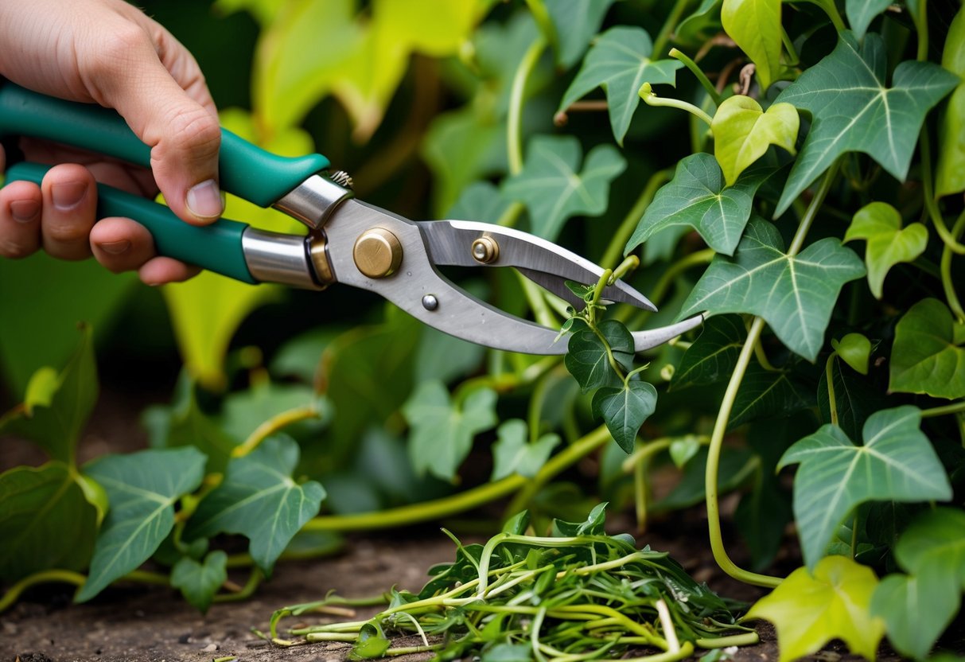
Estimate the camera's range to the point at (783,399). I'd estimate 369 millimetres.
The point at (168,239) to the point at (783,399), how far? 204 millimetres or so.
I'd like the distance from the camera to the green rubber grip at (165,227). 405 millimetres from the camera.
Pick the farther one: the green leaf at (777,285) or the metal ferrule at (279,258). The metal ferrule is the farther one.
Camera-to-point at (168,239) range? Approximately 407 millimetres.
Depth reading at the point at (120,504)? Depth: 431 millimetres.
Measure the straight-line distance from the green leaf at (777,285) to the green rubber grip at (165,227). That's roughly 199 millimetres.
